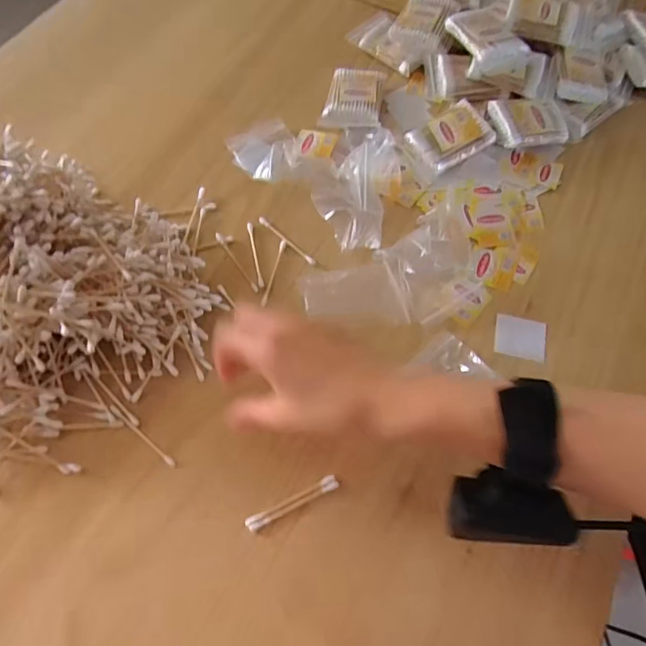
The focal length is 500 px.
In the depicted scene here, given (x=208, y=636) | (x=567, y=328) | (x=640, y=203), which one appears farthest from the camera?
(x=640, y=203)

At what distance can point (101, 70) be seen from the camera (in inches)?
20.06

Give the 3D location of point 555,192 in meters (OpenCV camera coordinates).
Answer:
(0.230, -0.129, 0.492)

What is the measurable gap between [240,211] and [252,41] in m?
0.22

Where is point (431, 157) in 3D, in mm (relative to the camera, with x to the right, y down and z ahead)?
(107, -164, 495)

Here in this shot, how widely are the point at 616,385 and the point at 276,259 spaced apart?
1.001 ft

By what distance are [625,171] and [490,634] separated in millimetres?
447

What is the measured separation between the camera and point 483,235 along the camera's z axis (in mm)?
471

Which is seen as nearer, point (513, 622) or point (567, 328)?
point (513, 622)

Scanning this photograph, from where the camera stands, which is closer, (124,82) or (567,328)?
(567,328)

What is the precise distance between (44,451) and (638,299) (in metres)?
0.51

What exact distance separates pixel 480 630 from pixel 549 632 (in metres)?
0.04

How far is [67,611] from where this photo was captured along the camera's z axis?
33.8 cm

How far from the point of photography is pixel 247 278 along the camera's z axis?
0.45m

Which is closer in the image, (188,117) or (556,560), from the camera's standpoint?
(556,560)

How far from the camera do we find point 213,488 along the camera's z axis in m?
0.37

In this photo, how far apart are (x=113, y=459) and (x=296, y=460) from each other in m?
0.14

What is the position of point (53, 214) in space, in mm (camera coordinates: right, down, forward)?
(-215, -86, 398)

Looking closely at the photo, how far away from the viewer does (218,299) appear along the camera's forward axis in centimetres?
43.0

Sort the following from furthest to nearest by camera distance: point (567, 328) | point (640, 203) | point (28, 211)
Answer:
1. point (640, 203)
2. point (567, 328)
3. point (28, 211)

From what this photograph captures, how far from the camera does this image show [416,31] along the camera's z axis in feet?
1.73

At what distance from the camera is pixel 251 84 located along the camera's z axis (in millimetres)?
553

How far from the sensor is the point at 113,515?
1.204 feet
